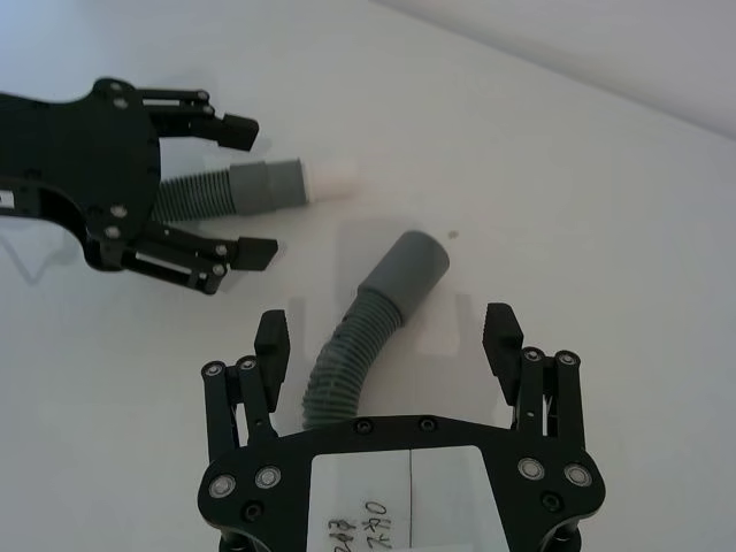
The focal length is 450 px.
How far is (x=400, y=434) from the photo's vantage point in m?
0.117

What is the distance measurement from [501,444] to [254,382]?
7.8 centimetres

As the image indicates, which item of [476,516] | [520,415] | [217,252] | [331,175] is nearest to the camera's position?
[476,516]

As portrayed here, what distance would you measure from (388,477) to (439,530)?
0.017m

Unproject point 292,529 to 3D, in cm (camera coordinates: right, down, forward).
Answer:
(-1.7, 5.5, 9.6)

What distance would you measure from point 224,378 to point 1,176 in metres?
0.100

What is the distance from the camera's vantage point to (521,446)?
0.113 meters

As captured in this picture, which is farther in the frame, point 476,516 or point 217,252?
point 217,252

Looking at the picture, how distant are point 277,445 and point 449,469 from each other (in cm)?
4.4

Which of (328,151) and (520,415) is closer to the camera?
(520,415)

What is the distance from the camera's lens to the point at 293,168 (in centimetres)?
25.8

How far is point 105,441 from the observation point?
0.203 meters

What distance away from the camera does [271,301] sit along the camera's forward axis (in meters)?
0.246

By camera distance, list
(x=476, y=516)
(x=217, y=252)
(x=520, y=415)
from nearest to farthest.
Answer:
1. (x=476, y=516)
2. (x=520, y=415)
3. (x=217, y=252)

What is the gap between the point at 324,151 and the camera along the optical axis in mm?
305

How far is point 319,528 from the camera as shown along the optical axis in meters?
0.097

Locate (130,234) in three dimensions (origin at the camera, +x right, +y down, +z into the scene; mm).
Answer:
(-88, -15, 165)

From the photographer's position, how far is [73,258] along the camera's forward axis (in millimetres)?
260

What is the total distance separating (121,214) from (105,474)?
0.117m

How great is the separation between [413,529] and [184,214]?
200mm

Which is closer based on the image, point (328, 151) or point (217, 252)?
point (217, 252)

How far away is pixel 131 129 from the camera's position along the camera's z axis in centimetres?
18.0

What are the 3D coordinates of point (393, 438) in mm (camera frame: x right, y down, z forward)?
(6, 42, 116)
